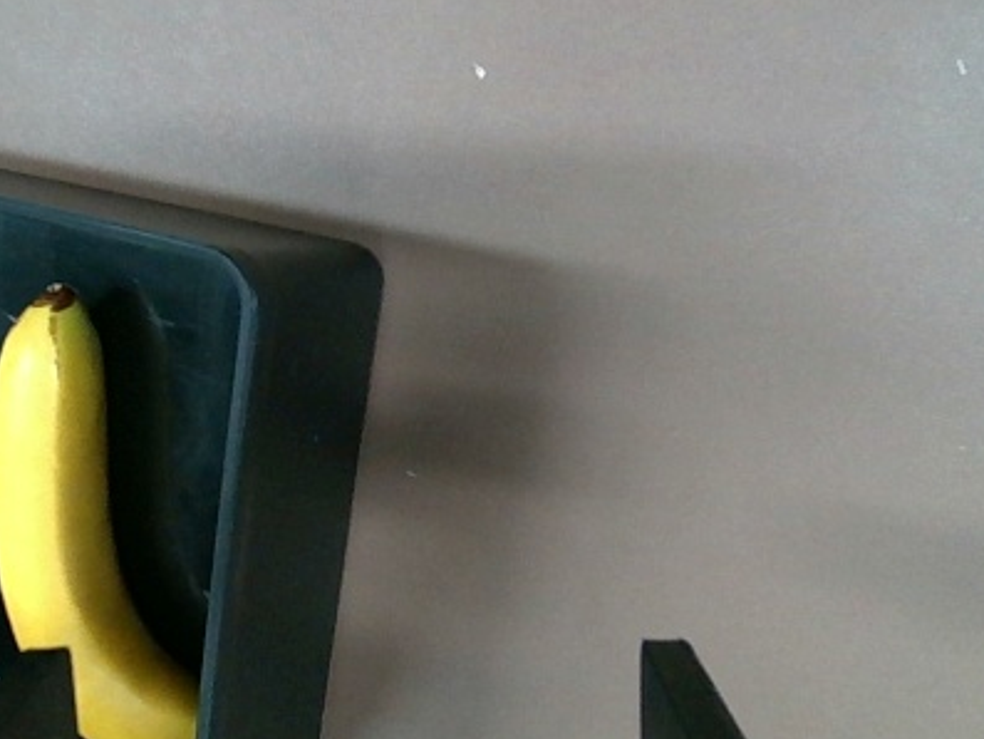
Coming at the banana at (65, 598) from the side nearest the gripper: is that from the right or left in the image?
a. right
b. left
a.
If I draw an arrow from the banana at (65, 598) to the gripper, does it point right or left?
a. right
b. left
a.
